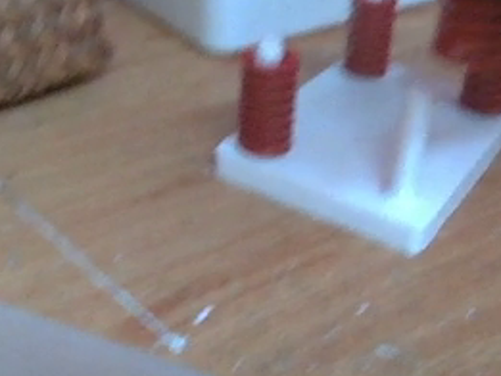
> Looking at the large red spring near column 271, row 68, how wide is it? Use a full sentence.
The real-world width of the large red spring near column 271, row 68 is close to 27 mm.
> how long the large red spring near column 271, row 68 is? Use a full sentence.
The actual length of the large red spring near column 271, row 68 is close to 58 mm.
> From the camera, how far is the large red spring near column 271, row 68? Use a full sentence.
The camera is separated from the large red spring near column 271, row 68 by 365 mm.
